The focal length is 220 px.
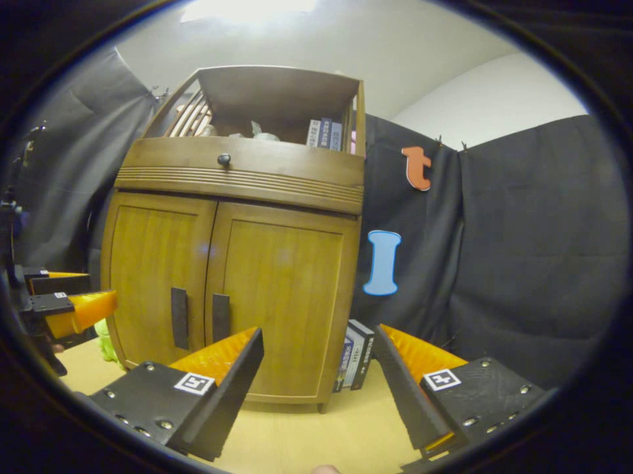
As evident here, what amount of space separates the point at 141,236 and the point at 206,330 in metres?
0.231

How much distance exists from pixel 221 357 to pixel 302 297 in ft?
0.803

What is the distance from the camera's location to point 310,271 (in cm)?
33.9

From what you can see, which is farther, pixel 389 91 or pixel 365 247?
pixel 389 91

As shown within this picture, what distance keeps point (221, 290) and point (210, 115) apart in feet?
2.290

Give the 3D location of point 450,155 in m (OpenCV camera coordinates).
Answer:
(0.635, -0.447, 0.780)

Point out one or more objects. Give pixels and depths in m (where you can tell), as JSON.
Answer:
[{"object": "green toy", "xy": [106, 336]}, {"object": "light wooden floor", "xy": [302, 441]}, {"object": "brown wooden shoe cabinet", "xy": [235, 178], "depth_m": 0.324}]

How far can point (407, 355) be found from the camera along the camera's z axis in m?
0.097

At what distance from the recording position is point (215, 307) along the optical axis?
0.288 meters

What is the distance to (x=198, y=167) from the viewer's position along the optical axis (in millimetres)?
313

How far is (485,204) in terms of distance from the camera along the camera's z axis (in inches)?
24.32

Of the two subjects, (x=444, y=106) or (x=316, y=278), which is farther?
(x=444, y=106)

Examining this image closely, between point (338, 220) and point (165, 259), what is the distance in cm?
31.6

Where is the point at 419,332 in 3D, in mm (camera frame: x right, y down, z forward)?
(393, 410, 658)

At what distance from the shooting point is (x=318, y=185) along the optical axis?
1.135 feet

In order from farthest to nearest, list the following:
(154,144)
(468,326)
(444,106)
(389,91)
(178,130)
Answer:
1. (389,91)
2. (444,106)
3. (468,326)
4. (178,130)
5. (154,144)

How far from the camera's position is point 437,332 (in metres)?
0.667

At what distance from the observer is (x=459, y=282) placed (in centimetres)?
64.8
